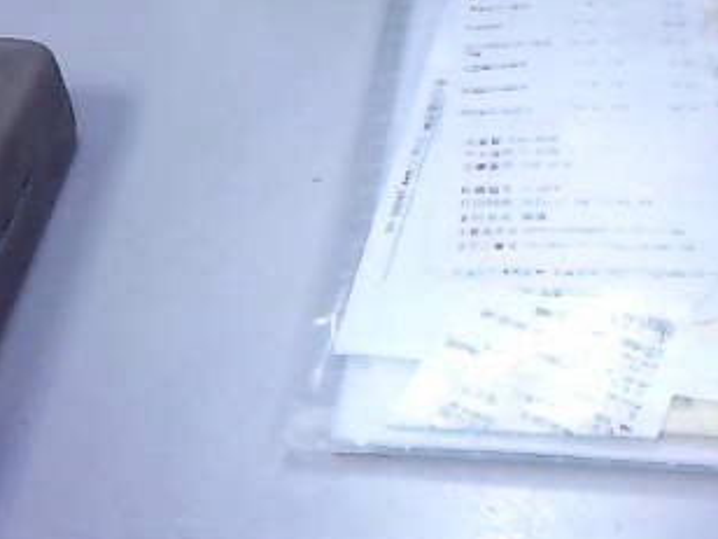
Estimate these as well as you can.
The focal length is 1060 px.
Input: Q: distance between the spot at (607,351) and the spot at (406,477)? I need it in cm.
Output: 5.4 centimetres
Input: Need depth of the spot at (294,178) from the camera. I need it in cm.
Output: 30.7 centimetres
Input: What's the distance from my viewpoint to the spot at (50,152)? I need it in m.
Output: 0.301 metres
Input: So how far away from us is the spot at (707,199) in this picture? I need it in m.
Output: 0.270 metres
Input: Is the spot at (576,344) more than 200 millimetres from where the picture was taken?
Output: yes
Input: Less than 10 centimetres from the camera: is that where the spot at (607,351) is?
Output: no
